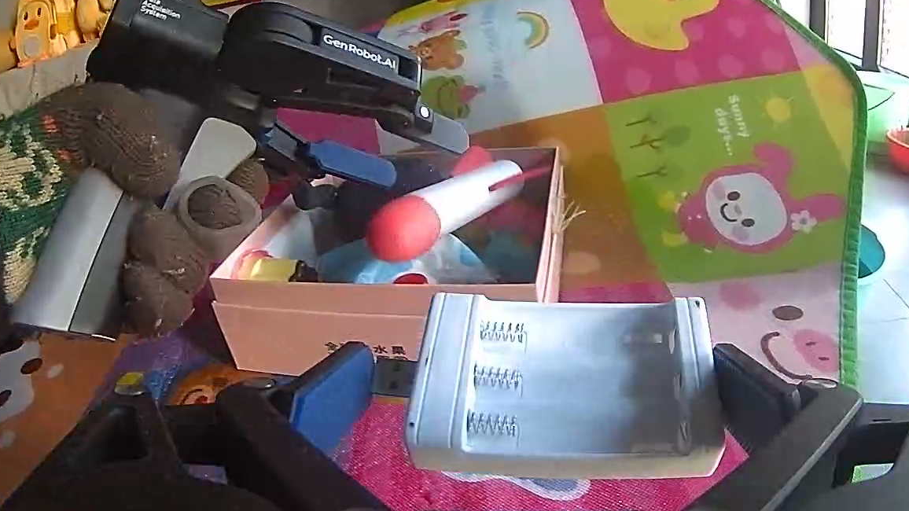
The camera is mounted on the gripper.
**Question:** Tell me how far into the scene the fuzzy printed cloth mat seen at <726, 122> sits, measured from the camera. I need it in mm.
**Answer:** 491

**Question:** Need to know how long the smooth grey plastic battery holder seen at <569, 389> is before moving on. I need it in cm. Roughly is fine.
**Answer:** 7

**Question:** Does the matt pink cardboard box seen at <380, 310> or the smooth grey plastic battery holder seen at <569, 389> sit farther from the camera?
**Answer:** matt pink cardboard box

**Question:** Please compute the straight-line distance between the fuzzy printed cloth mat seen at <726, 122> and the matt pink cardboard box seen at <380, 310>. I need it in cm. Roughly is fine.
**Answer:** 34

